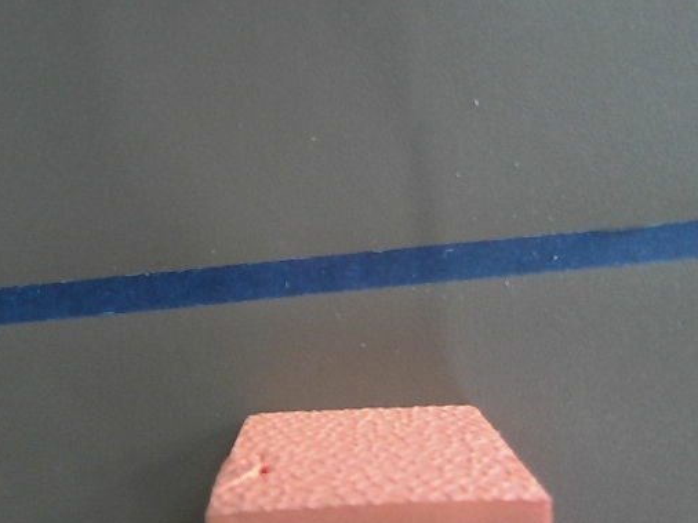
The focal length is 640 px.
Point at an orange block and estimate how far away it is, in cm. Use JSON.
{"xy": [371, 485], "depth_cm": 11.6}
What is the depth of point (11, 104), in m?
0.17
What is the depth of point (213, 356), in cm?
16.8
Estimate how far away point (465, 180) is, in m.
0.17
